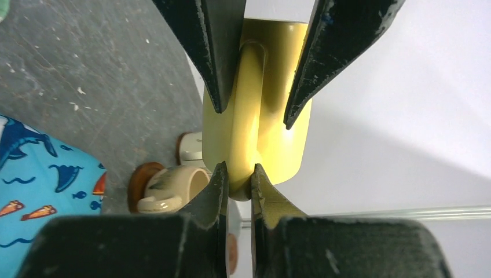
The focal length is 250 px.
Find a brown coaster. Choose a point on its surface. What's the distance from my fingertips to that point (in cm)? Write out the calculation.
Where the fingertips would meet: at (241, 168), depth ≈ 15.0 cm
Brown coaster: at (149, 168), depth ≈ 41.6 cm
Forward = object depth − fingertip depth = 41.6 − 15.0 = 26.6 cm
Right of the fingertips ≈ -15.7 cm
Down from the fingertips ≈ 3.1 cm
Straight-line distance = √(forward² + right² + down²) = √(26.6² + (-15.7)² + 3.1²) = 31.0 cm
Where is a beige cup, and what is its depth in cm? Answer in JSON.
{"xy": [179, 182], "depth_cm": 36.8}
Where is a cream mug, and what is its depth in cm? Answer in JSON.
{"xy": [248, 139], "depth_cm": 12.8}
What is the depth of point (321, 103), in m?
0.667
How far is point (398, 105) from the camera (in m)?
0.636
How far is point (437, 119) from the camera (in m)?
0.635
